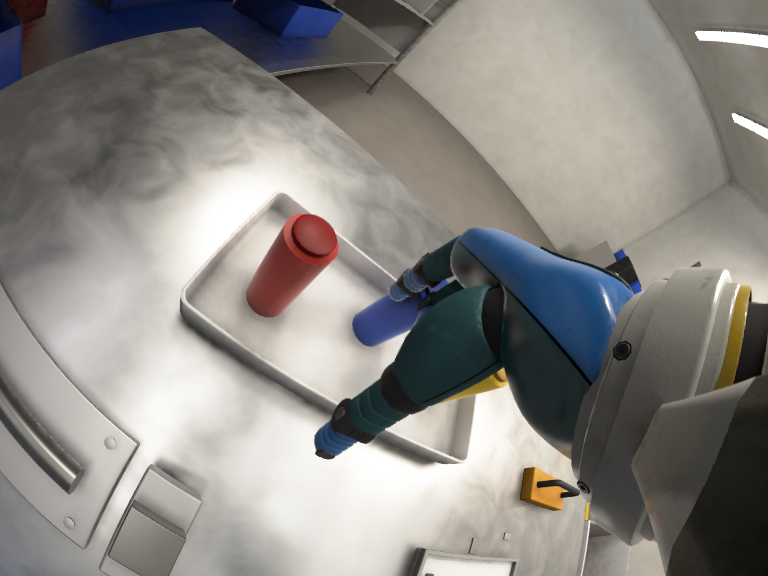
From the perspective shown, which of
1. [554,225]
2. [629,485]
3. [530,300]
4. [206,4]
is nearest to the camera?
[629,485]

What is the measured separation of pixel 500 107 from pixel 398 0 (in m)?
3.165

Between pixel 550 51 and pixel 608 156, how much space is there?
71.79 inches

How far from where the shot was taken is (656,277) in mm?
3259

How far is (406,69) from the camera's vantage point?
3.605 metres

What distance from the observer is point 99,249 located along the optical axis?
0.147m

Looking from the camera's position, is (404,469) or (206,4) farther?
(206,4)

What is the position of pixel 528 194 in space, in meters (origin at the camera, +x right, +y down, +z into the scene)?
(2.381, -1.541, 4.343)

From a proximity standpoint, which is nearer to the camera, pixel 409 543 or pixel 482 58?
pixel 409 543

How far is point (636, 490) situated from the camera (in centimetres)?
2.7

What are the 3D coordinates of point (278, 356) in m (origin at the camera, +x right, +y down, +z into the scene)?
(-0.080, 0.052, 0.211)

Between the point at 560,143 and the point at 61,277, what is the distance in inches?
197.74

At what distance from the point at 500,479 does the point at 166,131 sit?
0.553 meters

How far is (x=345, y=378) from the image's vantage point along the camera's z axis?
239mm

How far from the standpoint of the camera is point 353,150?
0.405 m

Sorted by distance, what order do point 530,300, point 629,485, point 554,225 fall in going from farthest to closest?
point 554,225 > point 530,300 > point 629,485

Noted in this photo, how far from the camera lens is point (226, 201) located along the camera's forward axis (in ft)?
0.783

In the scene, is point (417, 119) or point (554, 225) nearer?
point (417, 119)

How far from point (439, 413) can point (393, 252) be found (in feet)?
0.630

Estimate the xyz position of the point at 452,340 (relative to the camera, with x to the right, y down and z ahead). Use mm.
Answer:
(20, 15, 85)

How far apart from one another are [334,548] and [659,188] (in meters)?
5.864

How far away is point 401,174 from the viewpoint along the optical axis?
217.3 cm

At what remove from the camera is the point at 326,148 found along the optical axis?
0.367m
